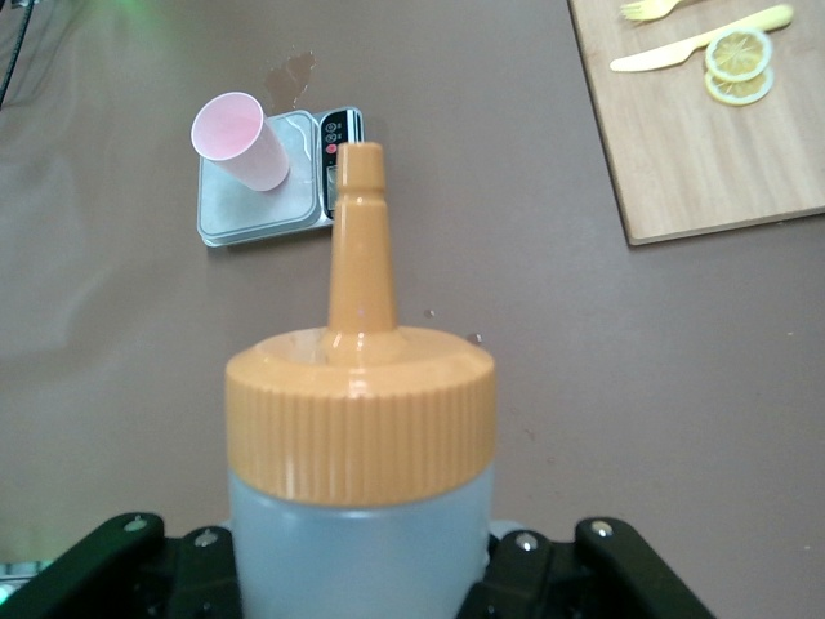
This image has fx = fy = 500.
Looking at the pink cup, how wide is it? 67 millimetres.
Tell me the distance from the camera to the bottle. 77 millimetres.
How far would I have to move to get from the pink cup at (233, 136) to the bottle at (362, 415) in a straight line? 497 millimetres.
